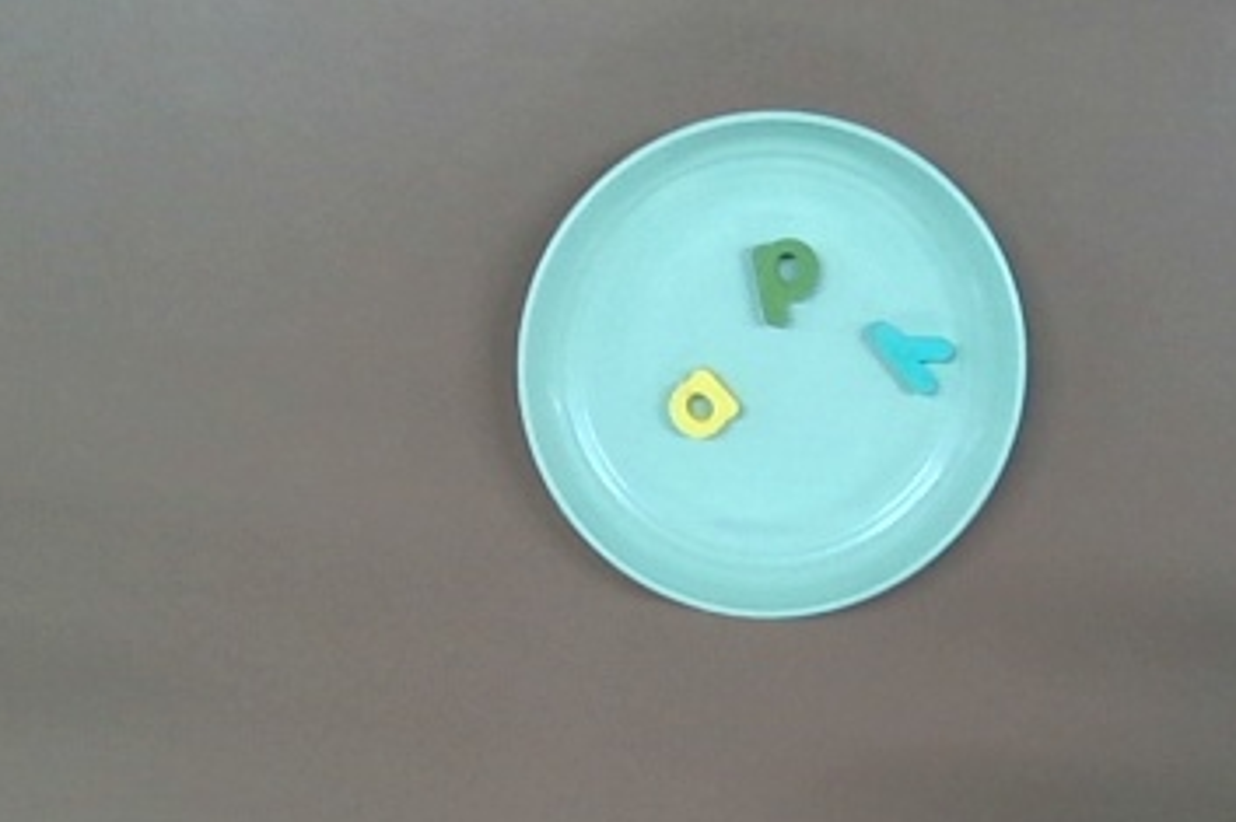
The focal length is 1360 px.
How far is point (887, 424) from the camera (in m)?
0.554
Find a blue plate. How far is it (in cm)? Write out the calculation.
Pixel: (772, 442)
Edges: (592, 543), (951, 184)
Apparent size = sqrt((951 - 592)^2 + (543 - 184)^2) = 508 px
Physical size ≈ 20.0 cm
Distance = focal length * physical size / apparent size = 1360 * 20.0 / 508 = 53.5 cm
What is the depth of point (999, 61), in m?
0.523
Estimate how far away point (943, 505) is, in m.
0.553
